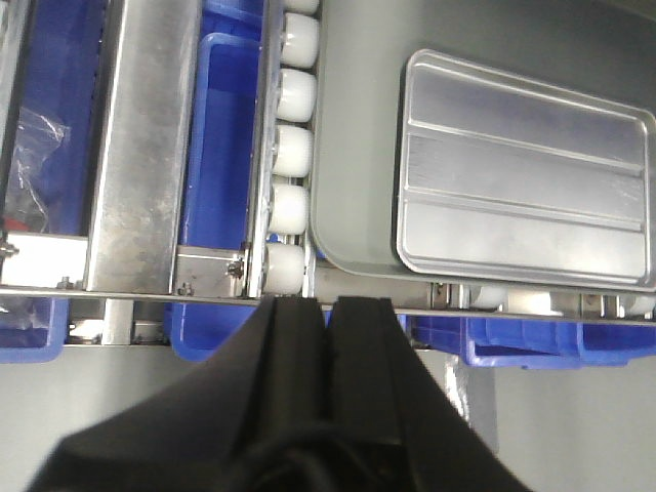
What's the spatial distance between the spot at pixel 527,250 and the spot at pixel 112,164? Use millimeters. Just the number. 260
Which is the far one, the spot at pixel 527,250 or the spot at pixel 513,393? spot at pixel 513,393
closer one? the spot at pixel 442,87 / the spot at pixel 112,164 spot at pixel 112,164
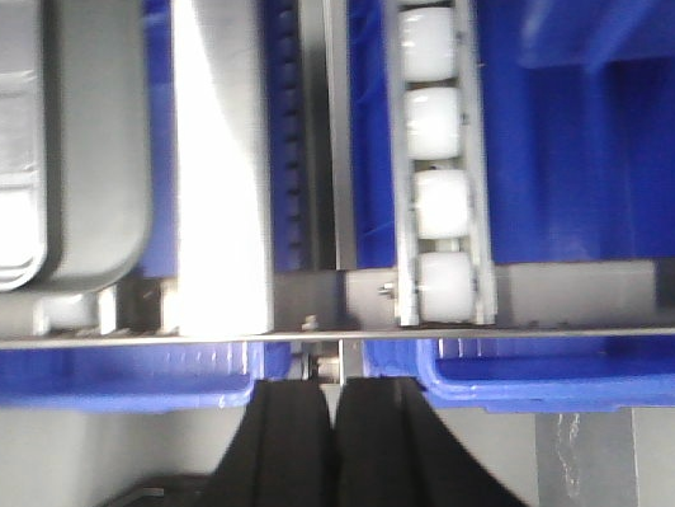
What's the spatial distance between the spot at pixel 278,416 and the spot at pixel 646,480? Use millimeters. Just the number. 929
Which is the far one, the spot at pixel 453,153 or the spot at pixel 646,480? spot at pixel 646,480
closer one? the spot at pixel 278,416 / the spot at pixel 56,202 spot at pixel 278,416
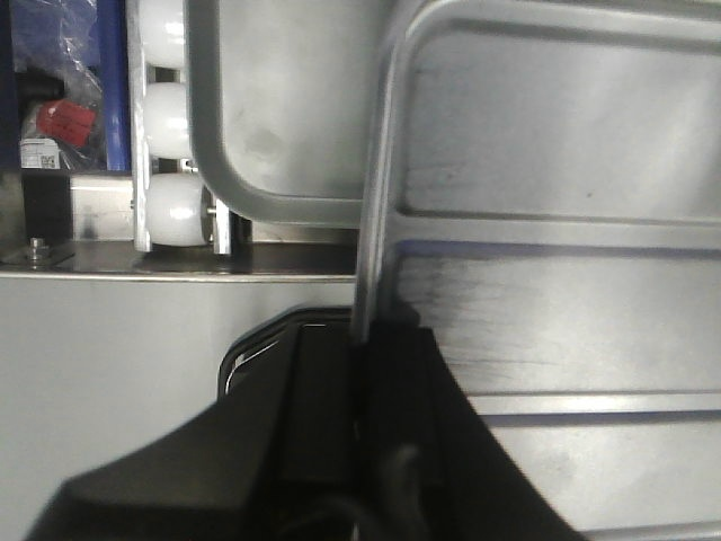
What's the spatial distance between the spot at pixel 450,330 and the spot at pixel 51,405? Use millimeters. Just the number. 917
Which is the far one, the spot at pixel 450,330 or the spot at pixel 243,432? spot at pixel 450,330
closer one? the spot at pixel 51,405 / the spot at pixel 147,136 spot at pixel 147,136
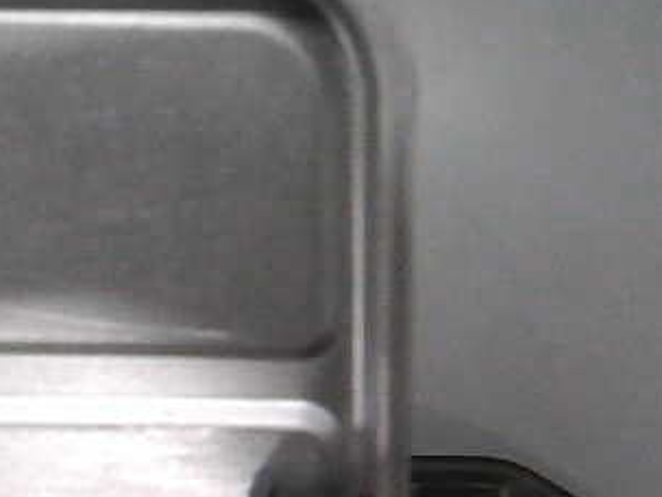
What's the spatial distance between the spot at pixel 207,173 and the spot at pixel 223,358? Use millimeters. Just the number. 25
